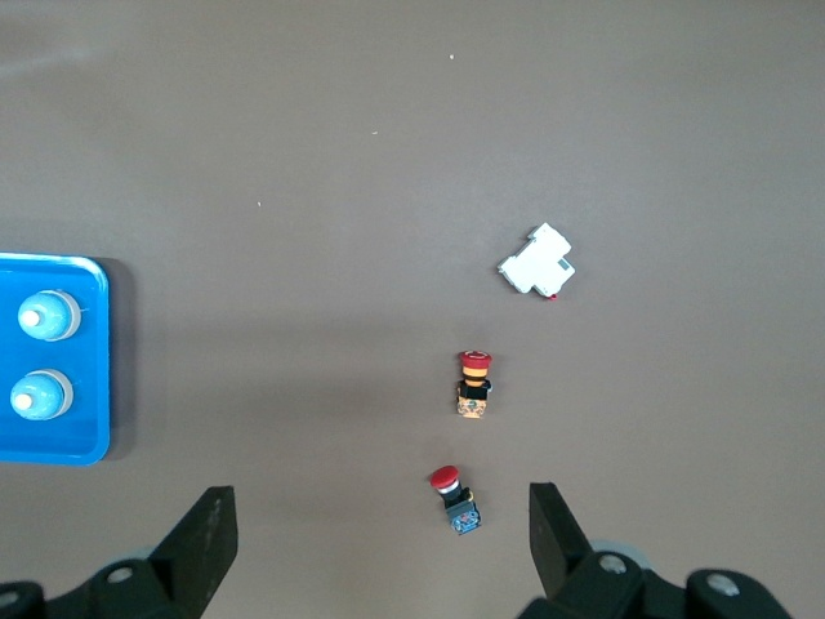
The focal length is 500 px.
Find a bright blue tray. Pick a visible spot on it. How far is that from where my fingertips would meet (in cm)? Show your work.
Where the fingertips would meet: at (382, 493), depth ~ 16.4 cm
Bright blue tray: at (72, 439), depth ~ 64.7 cm
Ahead = object depth - fingertip depth = 64.7 - 16.4 = 48.3 cm
Right of the fingertips ~ -43.8 cm
Down from the fingertips ~ 10.7 cm
Distance = sqrt(ahead**2 + right**2 + down**2) = sqrt(48.3**2 + (-43.8)**2 + 10.7**2) = 66.1 cm
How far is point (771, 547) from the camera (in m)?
0.635
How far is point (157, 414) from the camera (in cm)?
64.8
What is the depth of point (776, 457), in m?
0.624
